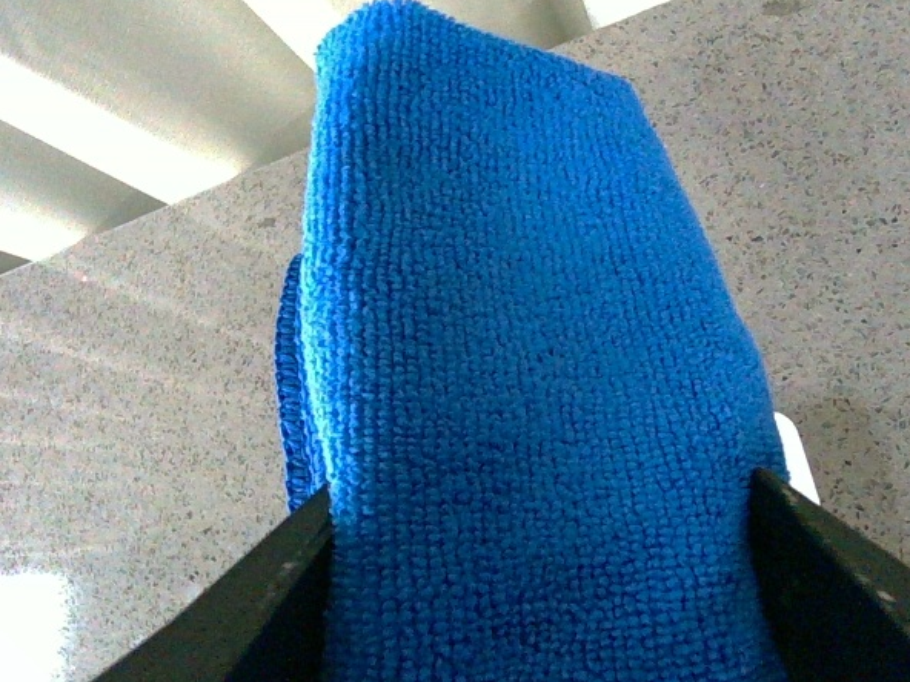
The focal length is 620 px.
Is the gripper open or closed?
Open
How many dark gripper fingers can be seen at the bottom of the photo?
Two
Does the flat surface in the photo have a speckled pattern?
Yes, the surface is speckled.
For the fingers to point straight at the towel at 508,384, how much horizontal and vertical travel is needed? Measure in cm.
left by 0.6; up by 2.2
